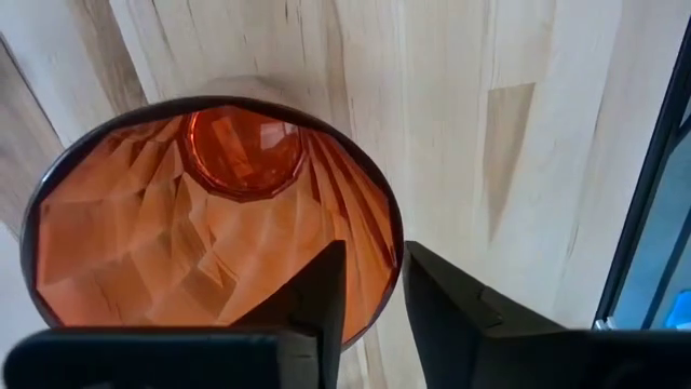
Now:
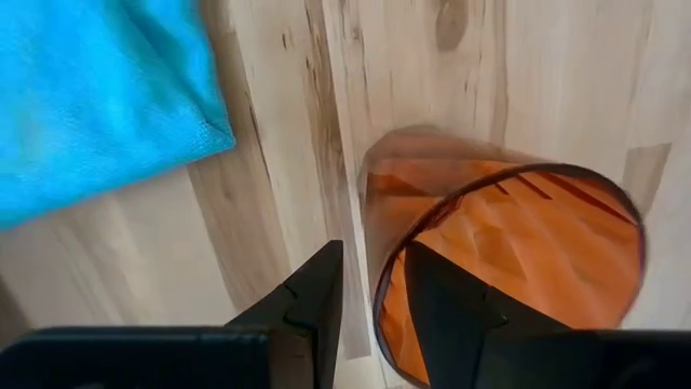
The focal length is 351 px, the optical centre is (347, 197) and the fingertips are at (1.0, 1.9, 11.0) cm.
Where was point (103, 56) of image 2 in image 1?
out of view
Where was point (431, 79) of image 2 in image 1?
[239, 2]
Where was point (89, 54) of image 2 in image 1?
out of view
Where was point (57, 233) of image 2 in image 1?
out of view
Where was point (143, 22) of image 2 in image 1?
out of view
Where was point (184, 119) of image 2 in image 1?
out of view
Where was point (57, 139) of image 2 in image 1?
out of view
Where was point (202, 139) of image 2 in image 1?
out of view
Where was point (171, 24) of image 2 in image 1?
out of view
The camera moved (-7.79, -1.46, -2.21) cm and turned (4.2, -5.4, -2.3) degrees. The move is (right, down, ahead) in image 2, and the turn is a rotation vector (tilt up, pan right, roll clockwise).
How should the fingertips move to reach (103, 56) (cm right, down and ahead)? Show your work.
Match in image 1: out of view, so can't triangulate
Depth ≈ 15.4 cm
Right of the camera ≈ -10.9 cm
Down from the camera ≈ -6.3 cm
Offset = (right, down, depth) - fingertips = (-10.9, -6.3, 15.4) - (1.0, 1.9, 11.0) = (-11.9, -8.2, 4.4) cm
If I closed now, would that point be between the fingertips? no
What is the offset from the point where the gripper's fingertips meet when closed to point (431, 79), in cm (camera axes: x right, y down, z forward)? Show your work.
Match in image 1: (239, 2)
Lens distortion: small
Without the rotation = (239, 2) rotated by (-4.2, 5.4, 2.3) degrees = (284, 35)
Disparity in x = 284 - 431 = -147 px
Pixels from centre = 284 - 347 = -63 px
Depth = (focal length × move right - pixels from centre × move ahead) / disparity = (351 × (-7.79) - (-63) × (-2.21)) / (-147) = (-2734.29 - 139.23) / (-147) = -2873.52 / (-147) = 19.5 cm
Right of the camera = (x - centre x) × depth / focal length = (431 - 347) × 19.5 / 351 = 4.7 cm
Down from the camera = (y - centre y) × depth / focal length = (79 - 197) × 19.5 / 351 = -6.6 cm
Offset = (right, down, depth) - fingertips = (4.7, -6.6, 19.5) - (1.0, 1.9, 11.0) = (3.7, -8.5, 8.5) cm
If I closed now, would that point be between the fingertips? no
